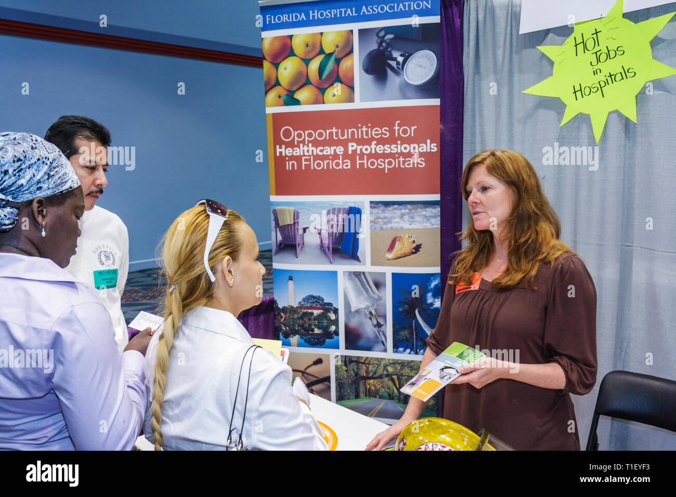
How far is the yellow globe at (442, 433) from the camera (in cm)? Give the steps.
Edges: (396, 439), (481, 438)
Physical size ≈ 22.1 cm
Size in pixels = √((481 − 396)² + (439 − 438)²) = 85 px
Focal length ≈ 470 px
Distance = focal length × physical size ÷ size in pixels = 470 × 22.1 ÷ 85 = 122.2 cm
